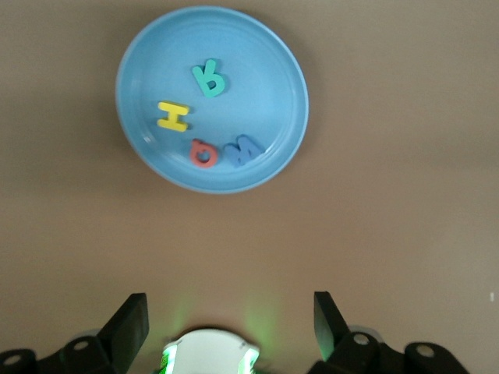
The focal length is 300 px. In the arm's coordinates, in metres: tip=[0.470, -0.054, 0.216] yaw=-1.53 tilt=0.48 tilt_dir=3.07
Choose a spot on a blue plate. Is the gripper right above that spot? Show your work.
Blue plate: at (262, 104)
Going straight down, the gripper lands at: (250, 134)
Error right in the picture ≈ 0.013 m
Error up in the picture ≈ 0.035 m
Picture right, in the arm's axes = (cos(yaw), sin(yaw)) = (cos(-1.53), sin(-1.53)) = (0.041, -0.999)
Picture up, in the arm's axes = (-sin(yaw), cos(yaw)) = (0.999, 0.041)
Move = error right × picture right + error up × picture up = 0.013 × (0.041, -0.999) + 0.035 × (0.999, 0.041) = (0.035, -0.012) m
New position = tip + move = (0.470, -0.054) + (0.035, -0.012) = (0.505, -0.066) m
Length of the move = √(0.035² + (-0.012)²) = 0.037 m
Lined up (within 0.02 m)? 0.037 ≥ 0.02, so no
